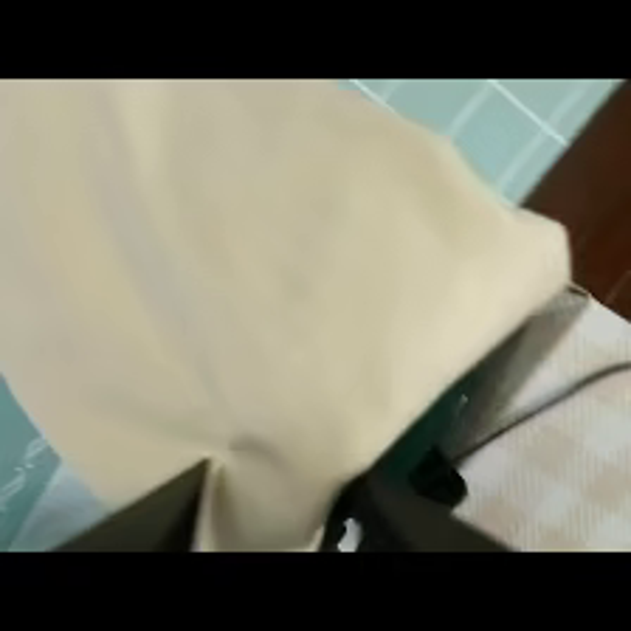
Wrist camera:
Of the two, the point at <178, 505> and the point at <423, 108>, which one is farther back?
(A) the point at <178, 505> (B) the point at <423, 108>
Answer:
B
Depth of the point at <511, 108> from the viewer?
(A) 17 inches (B) 32 inches
Answer:
A
closest to cam between the point at <139, 519> and the point at <497, 122>?
(A) the point at <497, 122> (B) the point at <139, 519>
Answer:
B
Looking at this photo, what's the depth of the point at <505, 164>?
(A) 12 inches (B) 8 inches (C) 17 inches (D) 6 inches
Answer:
C
how far apart the point at <423, 108> and the point at <497, 122>
No need to be exact.
Answer:
2 inches
Along the viewing direction, how far away is the point at <497, 125>?
(A) 17 inches (B) 12 inches
Answer:
A
